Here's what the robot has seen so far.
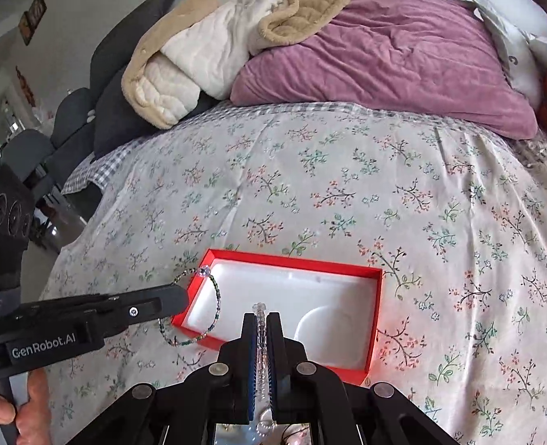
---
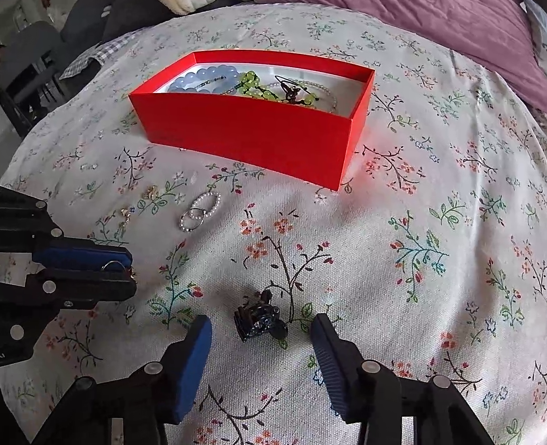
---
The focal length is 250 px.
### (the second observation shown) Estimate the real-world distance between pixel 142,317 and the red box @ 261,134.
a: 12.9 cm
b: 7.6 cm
a

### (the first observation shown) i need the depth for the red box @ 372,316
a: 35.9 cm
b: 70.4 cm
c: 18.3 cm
c

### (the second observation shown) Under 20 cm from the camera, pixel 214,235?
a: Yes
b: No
a

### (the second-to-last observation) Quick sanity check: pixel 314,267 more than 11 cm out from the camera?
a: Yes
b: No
a

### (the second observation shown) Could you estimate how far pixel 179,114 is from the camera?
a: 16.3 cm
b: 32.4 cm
a

